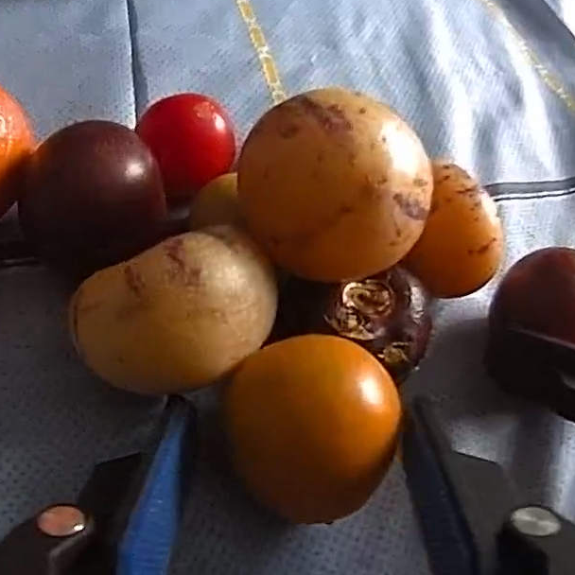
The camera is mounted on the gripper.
Question: If a printer prints this photo starting from its bottom edge, which of the dark yellow-orange round fruit at (x=308, y=407) or the tan round fruit at (x=335, y=176) gets printed first?
Answer: The dark yellow-orange round fruit

Question: Sweeping a ruler's edge bottom-to-top across the picture, which object does it meet first, the tan round fruit at (x=335, y=176) or the dark yellow-orange round fruit at (x=308, y=407)?
Answer: The dark yellow-orange round fruit

